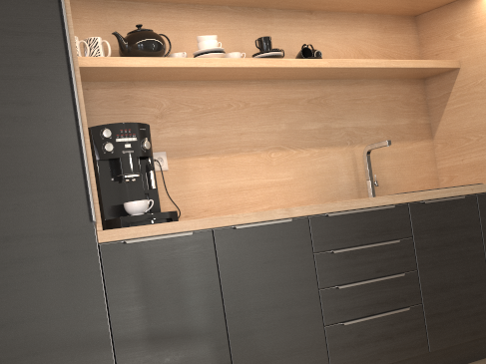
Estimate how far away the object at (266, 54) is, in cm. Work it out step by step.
Opposite edges: (252, 54), (284, 54)
Real span ≈ 15.3 cm
Span in pixels = 284 − 252 = 32 px
Focal length ≈ 880 px
Distance from the camera = focal length × real span / span in pixels = 880 × 15.3 / 32 = 420.8 cm
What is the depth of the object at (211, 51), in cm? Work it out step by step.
Opposite edges: (193, 54), (225, 51)
Real span ≈ 14.5 cm
Span in pixels = √((225 − 193)² + (54 − 51)²) = 32 px
Distance from the camera = focal length × real span / span in pixels = 880 × 14.5 / 32 = 398.8 cm
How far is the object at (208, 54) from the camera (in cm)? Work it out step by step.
Opposite edges: (193, 54), (227, 54)
Real span ≈ 15.3 cm
Span in pixels = 227 − 193 = 34 px
Distance from the camera = focal length × real span / span in pixels = 880 × 15.3 / 34 = 396.0 cm
